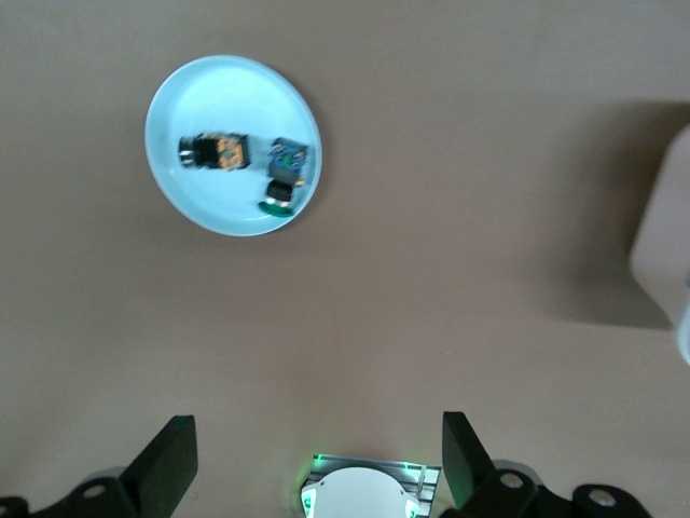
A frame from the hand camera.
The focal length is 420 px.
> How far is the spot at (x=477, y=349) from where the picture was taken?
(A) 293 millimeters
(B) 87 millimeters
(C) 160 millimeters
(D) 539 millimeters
(D) 539 millimeters
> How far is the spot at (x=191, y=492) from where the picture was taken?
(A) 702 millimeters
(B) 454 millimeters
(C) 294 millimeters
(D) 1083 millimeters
(A) 702 millimeters
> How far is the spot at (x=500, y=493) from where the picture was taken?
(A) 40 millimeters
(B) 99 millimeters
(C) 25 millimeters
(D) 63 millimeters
(B) 99 millimeters
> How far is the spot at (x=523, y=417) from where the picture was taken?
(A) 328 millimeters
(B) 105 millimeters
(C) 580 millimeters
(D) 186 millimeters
(C) 580 millimeters
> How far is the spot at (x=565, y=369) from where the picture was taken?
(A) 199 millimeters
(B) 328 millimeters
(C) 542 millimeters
(C) 542 millimeters
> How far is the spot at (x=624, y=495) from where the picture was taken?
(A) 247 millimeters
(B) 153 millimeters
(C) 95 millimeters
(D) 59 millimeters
(C) 95 millimeters
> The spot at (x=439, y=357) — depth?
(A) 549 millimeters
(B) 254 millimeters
(A) 549 millimeters
